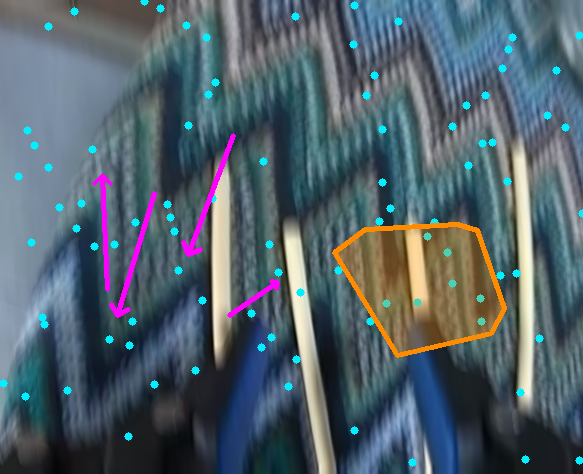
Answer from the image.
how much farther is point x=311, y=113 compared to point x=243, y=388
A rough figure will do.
roughly 7 cm
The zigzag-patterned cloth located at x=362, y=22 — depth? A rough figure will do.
roughly 18 cm
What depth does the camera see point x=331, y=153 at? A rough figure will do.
roughly 17 cm
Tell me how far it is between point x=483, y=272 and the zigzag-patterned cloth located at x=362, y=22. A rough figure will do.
roughly 11 cm
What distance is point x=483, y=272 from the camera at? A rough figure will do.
roughly 17 cm
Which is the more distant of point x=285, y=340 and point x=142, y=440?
point x=285, y=340
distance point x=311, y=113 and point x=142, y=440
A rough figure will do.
roughly 13 cm
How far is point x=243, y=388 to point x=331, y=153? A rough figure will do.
roughly 10 cm
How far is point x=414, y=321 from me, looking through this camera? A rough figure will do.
roughly 11 cm
